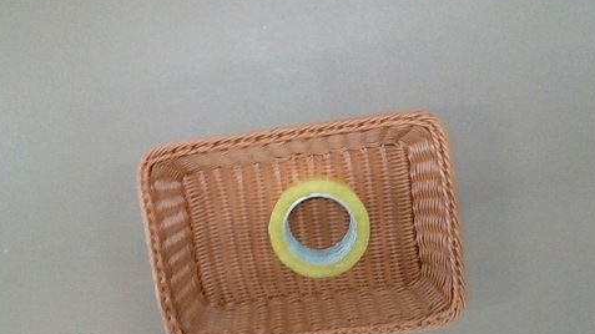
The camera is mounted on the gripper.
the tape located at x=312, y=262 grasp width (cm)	11.3
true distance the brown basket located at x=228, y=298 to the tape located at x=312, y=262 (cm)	12.3
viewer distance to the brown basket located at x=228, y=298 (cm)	60.4
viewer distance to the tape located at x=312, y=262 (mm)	559
